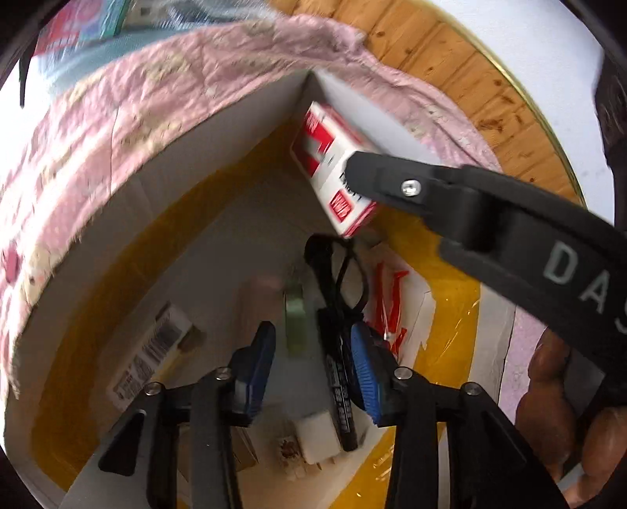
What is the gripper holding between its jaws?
The gripper does not appear to be holding anything; its jaws are open over the box.
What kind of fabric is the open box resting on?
A pink quilted, floral fabric
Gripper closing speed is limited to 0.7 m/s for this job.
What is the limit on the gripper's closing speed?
The gripper's closing speed is limited to 0.7 m/s.
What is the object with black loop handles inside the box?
It looks like a pair of black-handled scissors.
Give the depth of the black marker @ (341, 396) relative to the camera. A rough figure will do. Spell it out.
eighteen centimetres
